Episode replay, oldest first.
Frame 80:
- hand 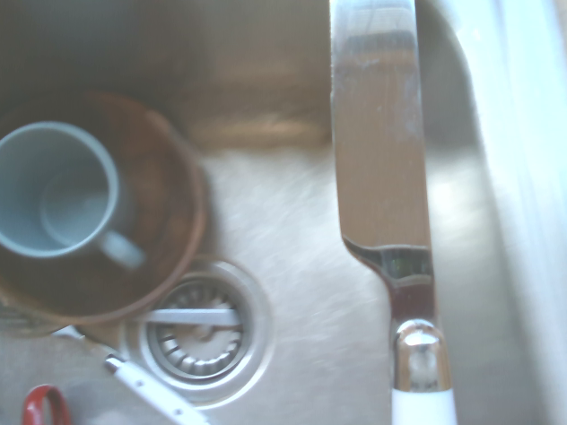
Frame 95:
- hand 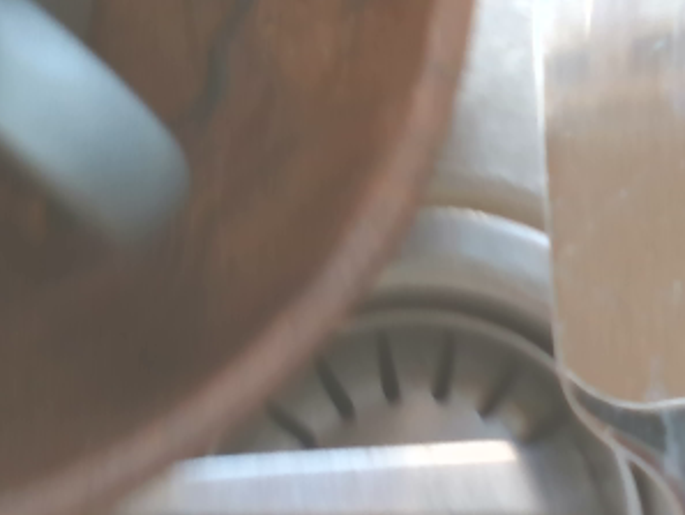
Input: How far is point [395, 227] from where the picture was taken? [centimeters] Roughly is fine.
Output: 19 centimetres
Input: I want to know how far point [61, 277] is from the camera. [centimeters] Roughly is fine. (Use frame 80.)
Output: 41 centimetres
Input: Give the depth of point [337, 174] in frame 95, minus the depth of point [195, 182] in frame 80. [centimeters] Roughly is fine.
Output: -20 centimetres
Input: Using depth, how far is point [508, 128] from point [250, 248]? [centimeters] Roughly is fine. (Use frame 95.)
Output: 5 centimetres
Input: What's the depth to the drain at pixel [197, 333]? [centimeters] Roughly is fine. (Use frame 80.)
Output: 42 centimetres
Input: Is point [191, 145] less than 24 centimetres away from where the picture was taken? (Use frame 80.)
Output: no
